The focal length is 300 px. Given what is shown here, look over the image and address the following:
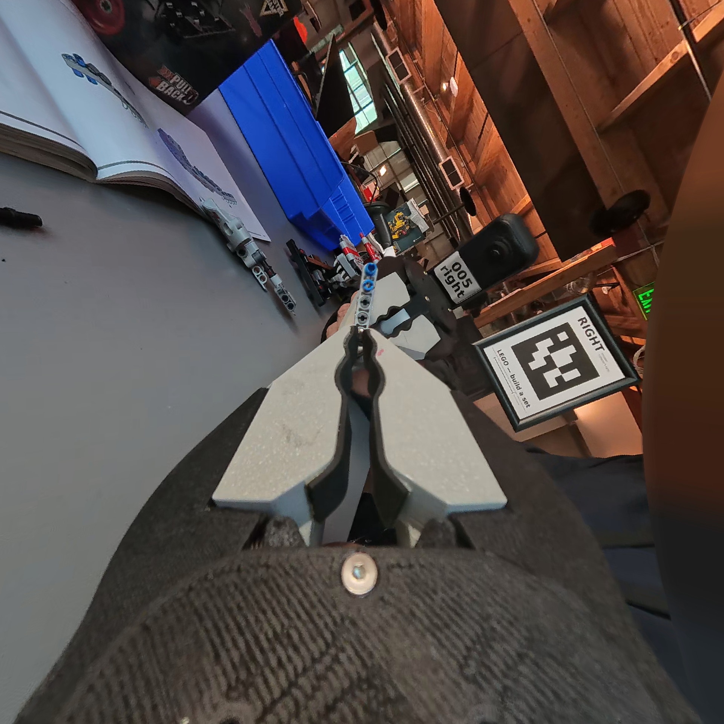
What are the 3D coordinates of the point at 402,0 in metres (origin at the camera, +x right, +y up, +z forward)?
(0.609, 5.483, 4.603)

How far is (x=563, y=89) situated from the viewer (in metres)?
3.171

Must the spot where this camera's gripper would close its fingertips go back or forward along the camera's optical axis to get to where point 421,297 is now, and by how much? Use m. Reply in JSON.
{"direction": "forward", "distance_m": 0.093}

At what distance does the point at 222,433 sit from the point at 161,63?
12.59 inches

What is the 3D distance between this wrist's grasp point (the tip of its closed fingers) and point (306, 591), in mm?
117

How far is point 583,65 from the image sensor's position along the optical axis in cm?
310.0

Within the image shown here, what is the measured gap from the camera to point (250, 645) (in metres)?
0.043

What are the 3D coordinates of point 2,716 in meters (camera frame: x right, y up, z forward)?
(-0.074, -0.072, 0.062)

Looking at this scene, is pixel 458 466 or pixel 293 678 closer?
pixel 293 678

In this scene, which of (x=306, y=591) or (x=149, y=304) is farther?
(x=149, y=304)

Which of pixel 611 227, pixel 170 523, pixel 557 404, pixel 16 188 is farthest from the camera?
pixel 611 227

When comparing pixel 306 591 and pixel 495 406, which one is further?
pixel 495 406

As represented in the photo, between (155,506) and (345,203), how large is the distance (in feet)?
2.139

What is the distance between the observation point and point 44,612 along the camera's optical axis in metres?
0.073

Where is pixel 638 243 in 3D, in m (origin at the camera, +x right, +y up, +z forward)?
(2.931, 1.253, 3.219)

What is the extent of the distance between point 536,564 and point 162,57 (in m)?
0.373

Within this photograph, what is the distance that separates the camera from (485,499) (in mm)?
65

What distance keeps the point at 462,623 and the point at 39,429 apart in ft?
0.390

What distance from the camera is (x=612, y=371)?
73.0cm

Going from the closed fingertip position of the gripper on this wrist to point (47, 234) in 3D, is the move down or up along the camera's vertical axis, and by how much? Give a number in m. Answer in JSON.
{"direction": "up", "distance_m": 0.035}

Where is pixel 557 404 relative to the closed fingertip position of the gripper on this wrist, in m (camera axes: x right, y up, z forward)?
(0.479, -0.118, 0.593)

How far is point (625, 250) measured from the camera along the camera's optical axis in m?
3.283

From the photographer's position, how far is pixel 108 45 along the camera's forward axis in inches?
8.28

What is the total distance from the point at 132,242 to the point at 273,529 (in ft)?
0.551

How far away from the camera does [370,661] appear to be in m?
0.041

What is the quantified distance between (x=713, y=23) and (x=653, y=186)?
1.561 meters

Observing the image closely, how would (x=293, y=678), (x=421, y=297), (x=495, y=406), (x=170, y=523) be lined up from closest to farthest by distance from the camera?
(x=293, y=678) → (x=170, y=523) → (x=421, y=297) → (x=495, y=406)
